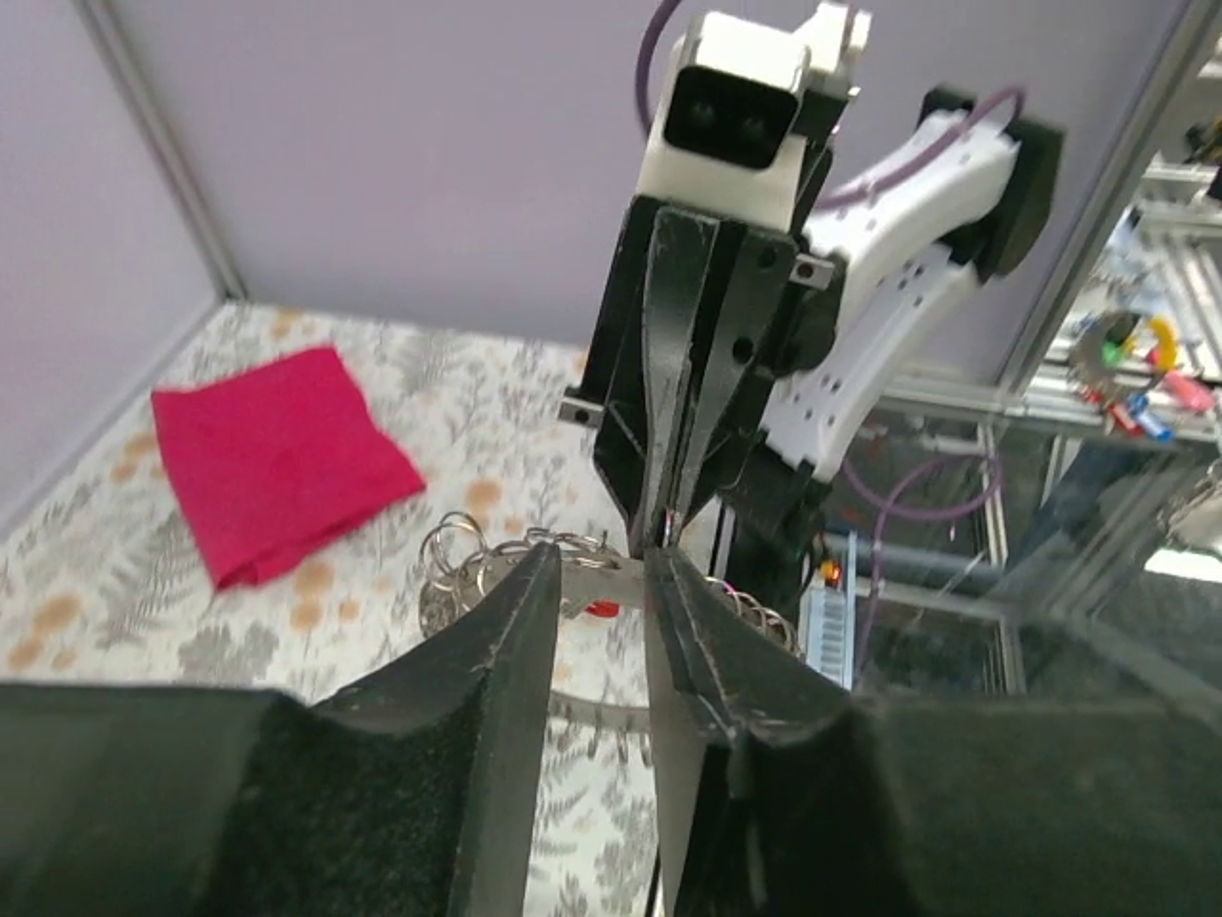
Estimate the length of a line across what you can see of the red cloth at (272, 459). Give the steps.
Physical size ~ 20.7 cm
Edge pixels: (179, 499), (369, 418)
Size in the image = sqrt((369 - 179)**2 + (499 - 418)**2) = 207 px
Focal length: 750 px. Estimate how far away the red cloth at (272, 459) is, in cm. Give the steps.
Distance = focal length * physical size / size in the image = 750 * 20.7 / 207 = 75.0 cm
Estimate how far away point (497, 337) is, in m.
0.94
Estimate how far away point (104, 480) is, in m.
0.79
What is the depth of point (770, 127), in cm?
25.0
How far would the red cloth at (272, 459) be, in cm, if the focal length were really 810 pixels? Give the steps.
Distance = focal length * physical size / size in the image = 810 * 20.7 / 207 = 81.0 cm
